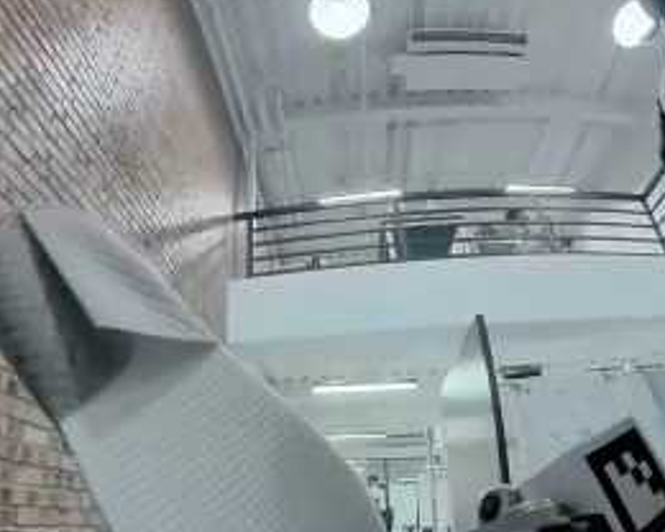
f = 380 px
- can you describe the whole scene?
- the camera is looking up in a large indoor space with a white ceiling, bright lights and a balcony with a dark metal railing. a brick wall runs up the left side, and a pale, textured object with a dark opening or fold is close in front of it. at the lower right there's a black and white square marker on a tilted white panel, with a whiteboard-like surface behind it.
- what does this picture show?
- it's an upward view inside a tall, bright room with a brick wall, a railed upper level and a pale textured object close to the camera.
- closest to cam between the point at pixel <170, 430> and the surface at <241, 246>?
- The point at pixel <170, 430> is nearer.
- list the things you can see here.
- a brick wall, a pale textured object, ceiling lights, a balcony with a metal railing, a whiteboard-like panel and a black and white square marker.
